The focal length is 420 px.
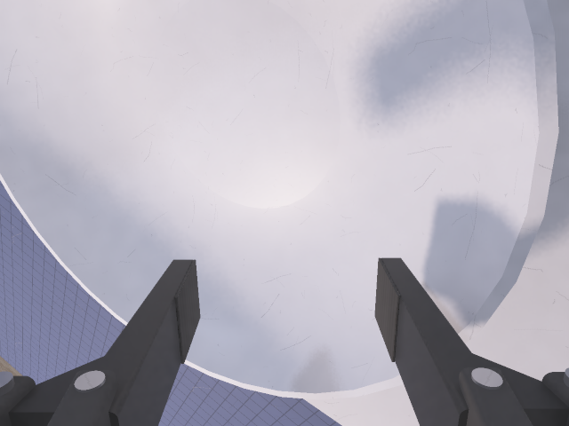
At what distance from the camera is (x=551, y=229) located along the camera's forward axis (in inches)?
5.05

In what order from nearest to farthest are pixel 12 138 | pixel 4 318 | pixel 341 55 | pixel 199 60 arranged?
pixel 341 55
pixel 199 60
pixel 12 138
pixel 4 318

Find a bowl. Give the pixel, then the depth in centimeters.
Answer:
[283, 164], 15.8 centimeters

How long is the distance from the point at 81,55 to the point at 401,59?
0.411ft

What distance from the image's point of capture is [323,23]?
0.13 metres

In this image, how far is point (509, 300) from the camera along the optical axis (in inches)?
5.74

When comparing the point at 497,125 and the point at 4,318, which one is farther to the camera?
the point at 4,318

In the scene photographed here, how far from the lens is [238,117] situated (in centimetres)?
15.7

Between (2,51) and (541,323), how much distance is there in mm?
219

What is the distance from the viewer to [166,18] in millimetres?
151

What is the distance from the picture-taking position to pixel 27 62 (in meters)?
0.17

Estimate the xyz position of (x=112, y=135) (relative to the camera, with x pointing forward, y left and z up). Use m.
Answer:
(0.185, 0.075, 0.034)

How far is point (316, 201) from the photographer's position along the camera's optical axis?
158mm

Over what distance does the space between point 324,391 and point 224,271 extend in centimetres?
6.9

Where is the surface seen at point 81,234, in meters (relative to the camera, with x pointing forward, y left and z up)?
(0.191, 0.092, -0.010)

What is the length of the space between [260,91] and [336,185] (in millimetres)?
42

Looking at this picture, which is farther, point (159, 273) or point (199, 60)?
point (159, 273)

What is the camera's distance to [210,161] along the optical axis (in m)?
0.17
